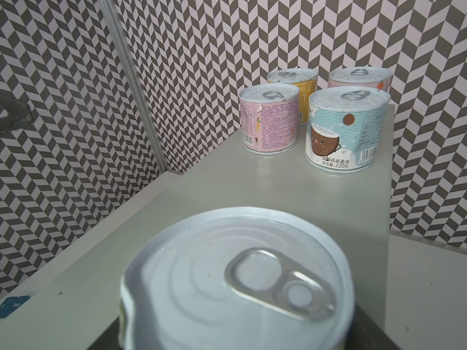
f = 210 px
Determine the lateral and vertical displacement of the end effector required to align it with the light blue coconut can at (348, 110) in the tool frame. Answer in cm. right 10.7, then up 5.6
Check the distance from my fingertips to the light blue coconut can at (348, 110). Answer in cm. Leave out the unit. 17.4
